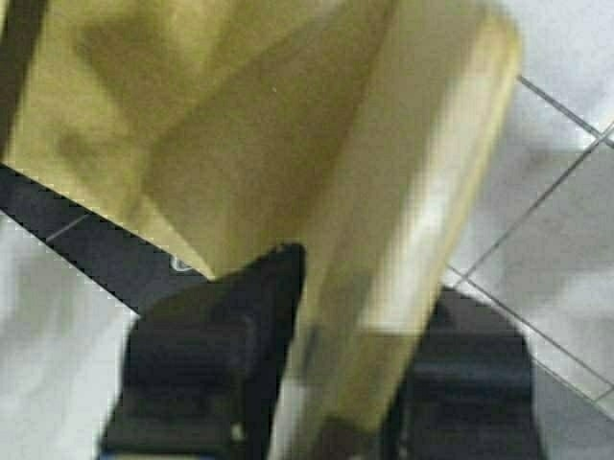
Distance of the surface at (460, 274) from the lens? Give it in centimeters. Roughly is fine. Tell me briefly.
The camera is 91 cm from the surface at (460, 274).

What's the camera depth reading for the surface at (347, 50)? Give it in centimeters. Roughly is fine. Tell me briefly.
I'd estimate 40 cm.

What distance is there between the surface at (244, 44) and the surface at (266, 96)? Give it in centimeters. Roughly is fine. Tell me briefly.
Looks like 4 cm.

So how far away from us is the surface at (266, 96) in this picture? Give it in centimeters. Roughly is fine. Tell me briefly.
47 cm from the camera.

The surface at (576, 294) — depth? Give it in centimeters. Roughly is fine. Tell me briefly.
87 cm or so.

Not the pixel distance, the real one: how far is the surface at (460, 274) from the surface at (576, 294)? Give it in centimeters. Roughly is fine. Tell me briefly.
My estimate is 16 cm.

